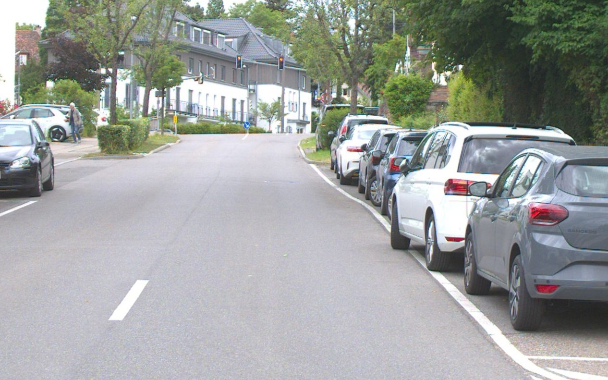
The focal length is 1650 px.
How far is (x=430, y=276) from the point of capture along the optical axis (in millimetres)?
17748

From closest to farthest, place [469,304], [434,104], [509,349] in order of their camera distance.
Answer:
[509,349] < [469,304] < [434,104]

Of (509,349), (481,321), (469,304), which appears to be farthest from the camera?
(469,304)

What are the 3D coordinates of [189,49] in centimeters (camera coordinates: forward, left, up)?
(6953, 482, 590)

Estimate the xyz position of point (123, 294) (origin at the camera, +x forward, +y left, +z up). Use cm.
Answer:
(1512, 166, -95)

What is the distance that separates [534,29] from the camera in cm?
3192

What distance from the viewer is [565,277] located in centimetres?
1294

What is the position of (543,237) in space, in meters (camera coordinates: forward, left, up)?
(13.06, -1.90, -0.37)

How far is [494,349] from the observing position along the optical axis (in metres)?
12.5

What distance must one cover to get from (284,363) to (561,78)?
2375 cm

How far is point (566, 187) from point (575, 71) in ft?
59.2

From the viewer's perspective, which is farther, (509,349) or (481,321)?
(481,321)

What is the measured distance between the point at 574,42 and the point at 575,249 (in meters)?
14.9

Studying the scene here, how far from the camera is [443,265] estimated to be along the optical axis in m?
18.2

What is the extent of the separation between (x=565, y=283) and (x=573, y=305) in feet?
2.38

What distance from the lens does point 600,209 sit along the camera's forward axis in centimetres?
1282

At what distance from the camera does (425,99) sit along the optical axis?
73549mm

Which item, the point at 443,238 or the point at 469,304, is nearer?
the point at 469,304

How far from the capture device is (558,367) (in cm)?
1174

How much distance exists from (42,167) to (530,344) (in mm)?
19050

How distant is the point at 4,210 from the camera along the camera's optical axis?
2719 cm

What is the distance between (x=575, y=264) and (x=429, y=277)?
4.65 m
